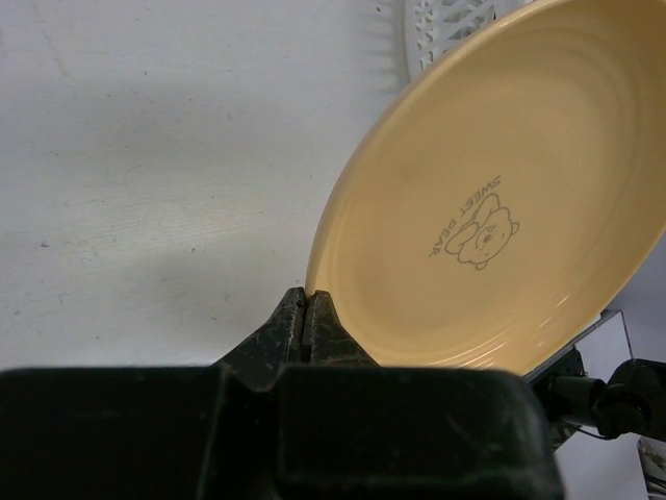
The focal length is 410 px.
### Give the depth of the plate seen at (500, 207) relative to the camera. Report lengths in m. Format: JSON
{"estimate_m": 0.187}

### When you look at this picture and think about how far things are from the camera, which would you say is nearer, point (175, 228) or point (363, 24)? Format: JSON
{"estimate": "point (175, 228)"}

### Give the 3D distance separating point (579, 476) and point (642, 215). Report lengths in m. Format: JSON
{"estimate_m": 0.566}

